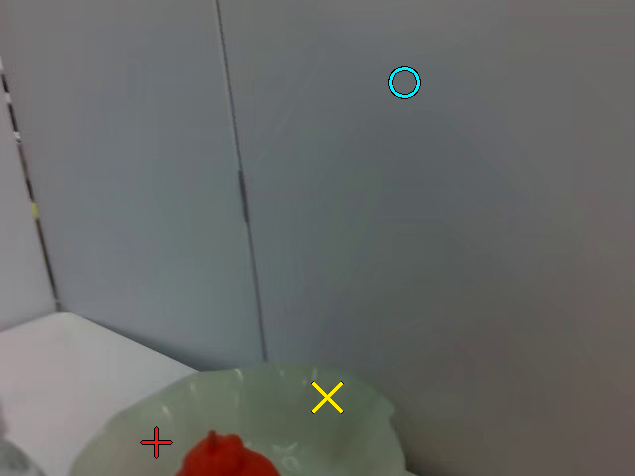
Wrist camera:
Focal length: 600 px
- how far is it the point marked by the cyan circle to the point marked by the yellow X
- 0.245 m
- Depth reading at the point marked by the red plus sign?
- 0.437 m
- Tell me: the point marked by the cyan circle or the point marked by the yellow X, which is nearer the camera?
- the point marked by the cyan circle
